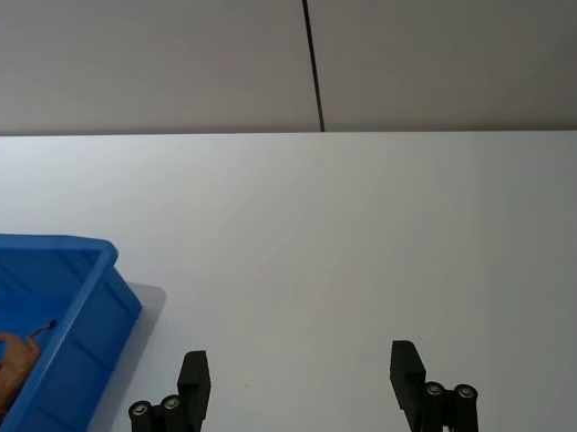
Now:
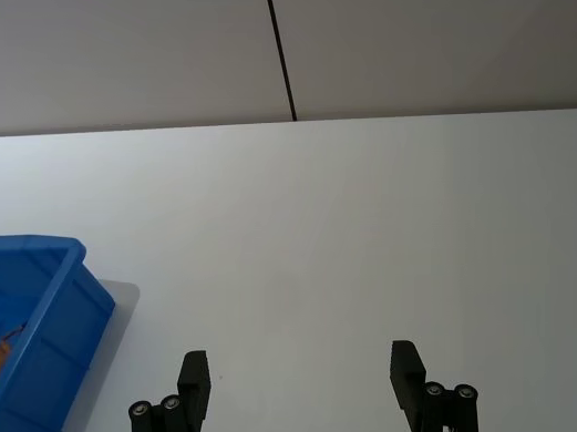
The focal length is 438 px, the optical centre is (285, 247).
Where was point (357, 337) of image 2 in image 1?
[384, 352]
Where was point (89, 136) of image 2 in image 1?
[118, 138]
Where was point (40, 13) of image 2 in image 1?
[79, 18]
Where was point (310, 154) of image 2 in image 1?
[339, 165]
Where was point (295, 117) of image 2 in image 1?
[323, 128]
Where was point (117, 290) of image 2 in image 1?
[145, 293]
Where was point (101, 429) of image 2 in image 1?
[125, 431]
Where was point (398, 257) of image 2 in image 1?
[427, 273]
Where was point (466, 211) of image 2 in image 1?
[497, 229]
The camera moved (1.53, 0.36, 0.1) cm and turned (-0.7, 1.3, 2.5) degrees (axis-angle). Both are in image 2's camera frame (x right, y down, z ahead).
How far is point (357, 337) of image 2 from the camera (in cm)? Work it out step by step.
Match in image 1: (384, 352)
Lens distortion: small
Corrected for the turn = (384, 352) rotated by (0.7, -1.3, -2.5) degrees = (378, 342)
Parallax in x = 378 - 357 = 21 px
Pixels from centre = 378 - 285 = 93 px
Depth = (focal length · move right - pixels from centre · move ahead) / parallax = (438 · 1.53 - 93 · 0.1) / 21 = (670.14 - 9.3) / 21 = 660.84 / 21 = 31.5 cm
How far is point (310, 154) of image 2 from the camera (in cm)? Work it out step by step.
Match in image 1: (339, 165)
Lens distortion: small
Corrected for the turn = (339, 165) rotated by (0.7, -1.3, -2.5) degrees = (325, 158)
Parallax in x = 325 - 310 = 15 px
Pixels from centre = 325 - 285 = 40 px
Depth = (focal length · move right - pixels from centre · move ahead) / parallax = (438 · 1.53 - 40 · 0.1) / 15 = (670.14 - 4) / 15 = 666.14 / 15 = 44.4 cm
